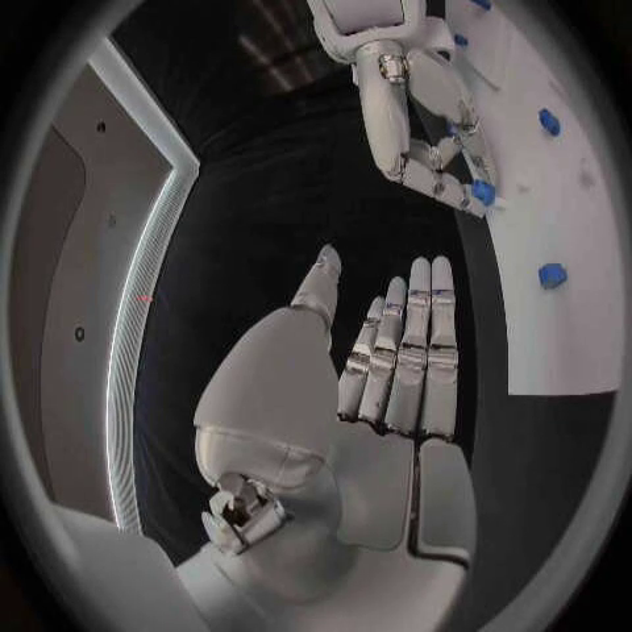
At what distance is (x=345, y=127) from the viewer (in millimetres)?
901

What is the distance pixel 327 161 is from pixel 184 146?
1.373 meters

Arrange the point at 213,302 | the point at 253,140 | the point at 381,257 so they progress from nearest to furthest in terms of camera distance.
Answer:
the point at 381,257, the point at 213,302, the point at 253,140

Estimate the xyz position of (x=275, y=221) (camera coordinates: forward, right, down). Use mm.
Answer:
(805, -201, -366)

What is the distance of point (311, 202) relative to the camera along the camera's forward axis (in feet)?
2.554

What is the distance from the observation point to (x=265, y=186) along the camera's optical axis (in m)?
0.915

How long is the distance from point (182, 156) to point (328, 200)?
1469mm

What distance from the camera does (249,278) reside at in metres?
0.755

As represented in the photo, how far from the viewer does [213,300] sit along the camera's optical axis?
2.563 feet

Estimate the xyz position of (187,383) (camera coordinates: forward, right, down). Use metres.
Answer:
(0.701, -0.625, 0.262)

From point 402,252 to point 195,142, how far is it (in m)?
1.863

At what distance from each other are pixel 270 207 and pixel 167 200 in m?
1.013

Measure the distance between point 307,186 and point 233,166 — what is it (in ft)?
2.575

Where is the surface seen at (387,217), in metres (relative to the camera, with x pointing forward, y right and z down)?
(0.646, 0.284, -0.317)

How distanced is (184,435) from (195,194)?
1.478 metres

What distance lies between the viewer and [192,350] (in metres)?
0.740

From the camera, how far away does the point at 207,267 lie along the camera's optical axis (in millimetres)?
860

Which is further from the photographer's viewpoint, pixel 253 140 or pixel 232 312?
pixel 253 140

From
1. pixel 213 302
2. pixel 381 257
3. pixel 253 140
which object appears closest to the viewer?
pixel 381 257

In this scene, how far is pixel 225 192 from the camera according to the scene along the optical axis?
3.371ft

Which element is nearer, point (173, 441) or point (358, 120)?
point (173, 441)

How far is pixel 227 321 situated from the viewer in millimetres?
728

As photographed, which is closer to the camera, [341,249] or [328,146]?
[341,249]
